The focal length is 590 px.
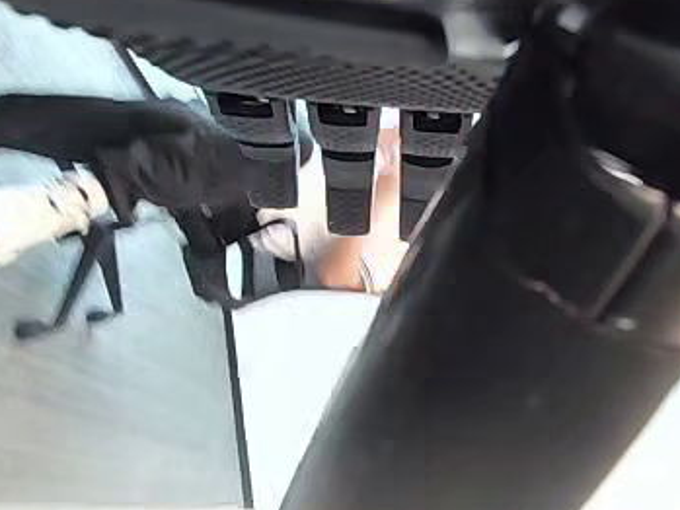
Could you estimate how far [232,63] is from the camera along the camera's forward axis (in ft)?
0.257

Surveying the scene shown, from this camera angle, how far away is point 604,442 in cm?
6.8

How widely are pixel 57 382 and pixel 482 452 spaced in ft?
5.405

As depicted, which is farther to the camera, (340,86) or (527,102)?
(340,86)

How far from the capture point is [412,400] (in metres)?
0.071

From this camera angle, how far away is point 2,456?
4.277 ft

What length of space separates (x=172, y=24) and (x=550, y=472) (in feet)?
0.215

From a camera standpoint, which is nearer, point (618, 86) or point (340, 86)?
point (618, 86)

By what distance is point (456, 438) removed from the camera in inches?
2.77

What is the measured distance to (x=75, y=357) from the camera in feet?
5.400

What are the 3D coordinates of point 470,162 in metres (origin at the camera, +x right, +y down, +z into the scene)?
(0.014, -0.010, 0.062)

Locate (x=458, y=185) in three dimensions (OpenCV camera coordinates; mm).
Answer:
(13, -8, 63)

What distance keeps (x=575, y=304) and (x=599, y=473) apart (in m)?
0.028

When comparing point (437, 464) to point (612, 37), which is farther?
point (437, 464)

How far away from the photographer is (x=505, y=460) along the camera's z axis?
0.231ft

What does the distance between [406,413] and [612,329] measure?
27mm

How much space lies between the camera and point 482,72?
6.6cm

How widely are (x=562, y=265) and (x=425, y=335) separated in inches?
0.72

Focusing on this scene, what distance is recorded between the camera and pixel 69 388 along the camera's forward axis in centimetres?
158.9

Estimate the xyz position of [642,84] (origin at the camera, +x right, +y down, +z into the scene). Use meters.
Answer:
(0.028, -0.016, 0.051)
